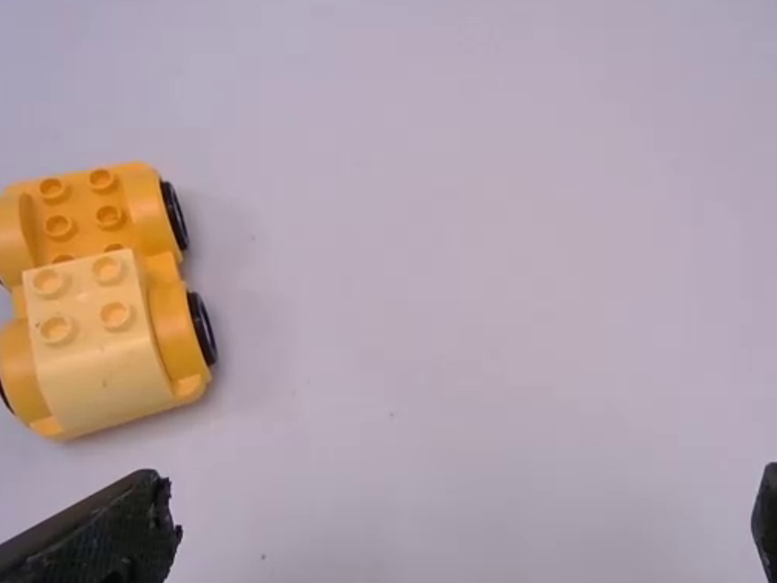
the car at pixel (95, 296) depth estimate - 18.2 cm
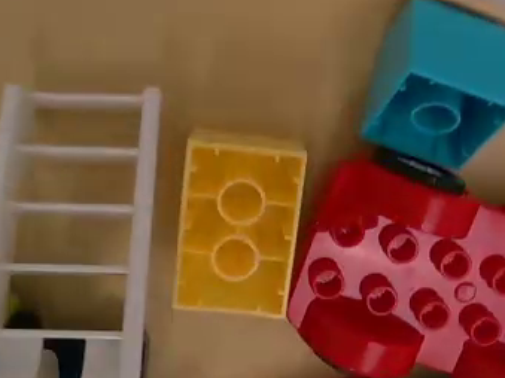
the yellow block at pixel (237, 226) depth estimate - 16.4 cm
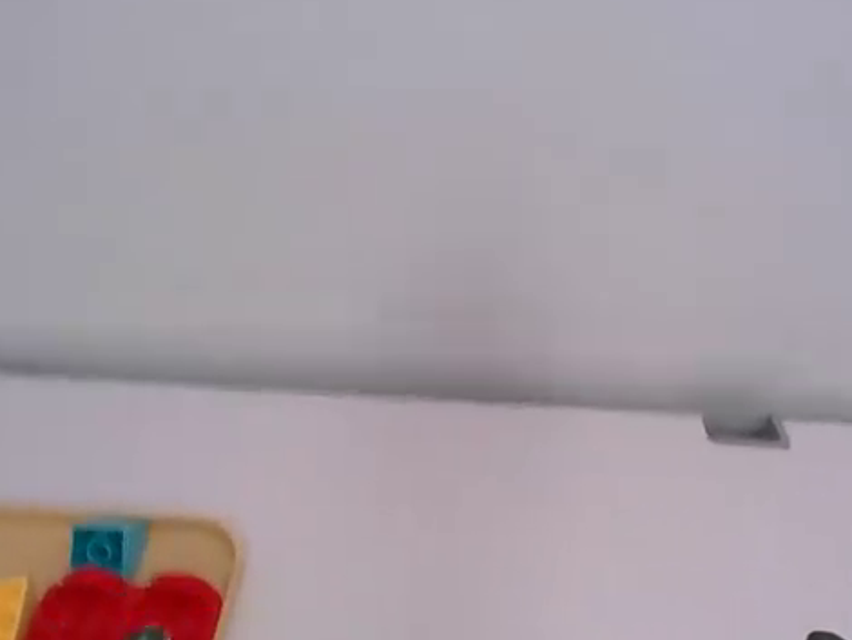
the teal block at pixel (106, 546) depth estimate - 41.0 cm
